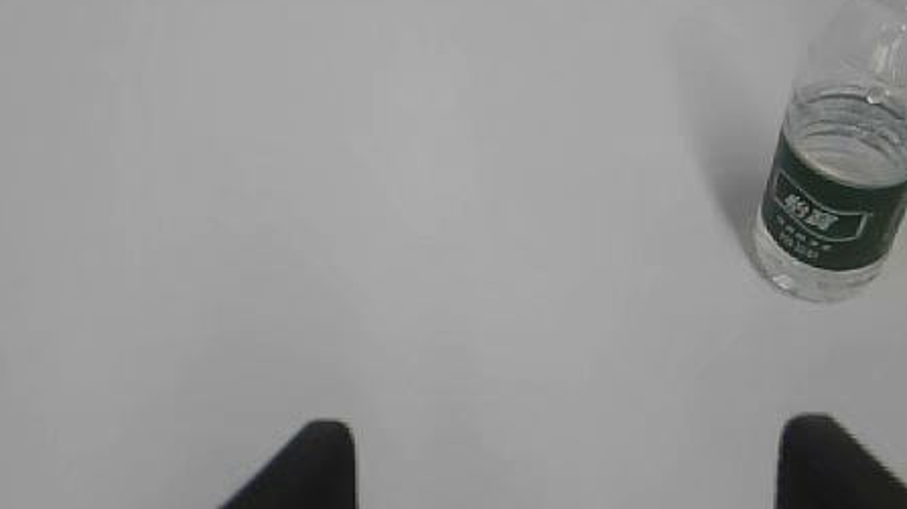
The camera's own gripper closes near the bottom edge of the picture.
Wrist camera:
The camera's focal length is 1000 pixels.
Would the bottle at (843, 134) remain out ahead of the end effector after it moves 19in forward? no
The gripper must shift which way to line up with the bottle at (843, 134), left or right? right
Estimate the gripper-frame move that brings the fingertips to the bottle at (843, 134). 4.2in to the right, 1.5in down, 10.4in forward
